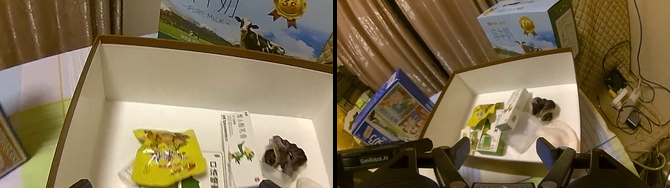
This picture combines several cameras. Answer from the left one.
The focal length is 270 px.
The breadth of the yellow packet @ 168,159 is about 8.1 cm.
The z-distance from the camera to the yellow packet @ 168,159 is 29.9 cm.
